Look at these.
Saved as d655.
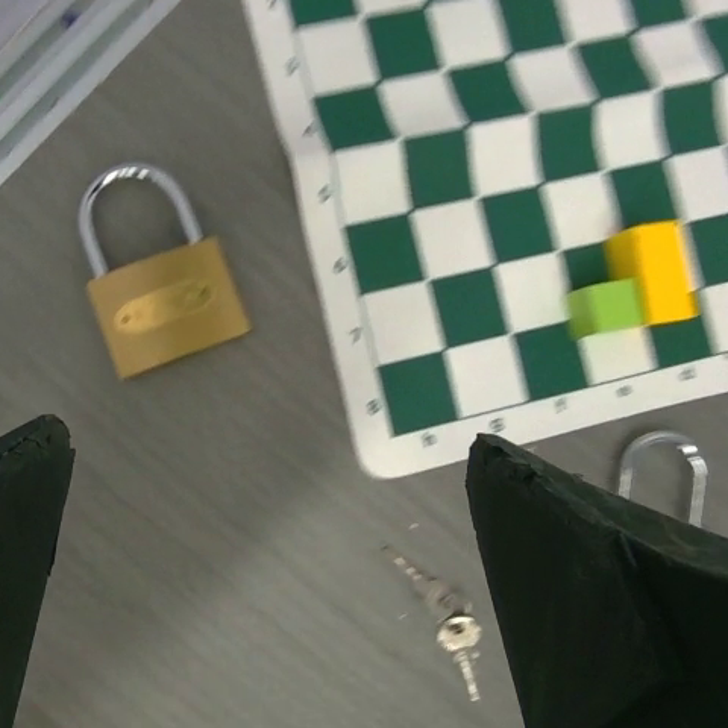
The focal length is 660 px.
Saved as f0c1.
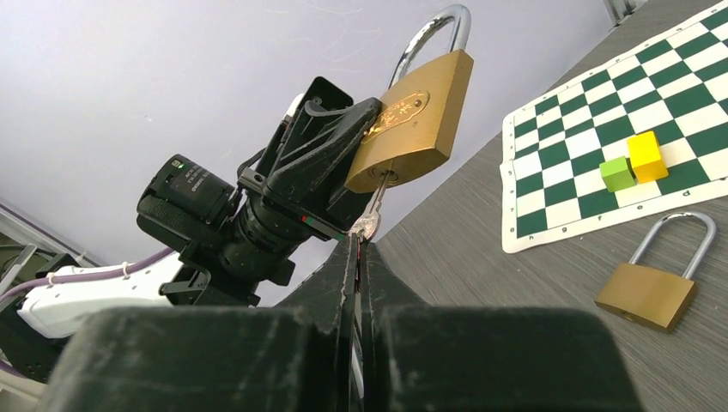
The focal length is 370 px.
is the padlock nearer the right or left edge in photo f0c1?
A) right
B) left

A)

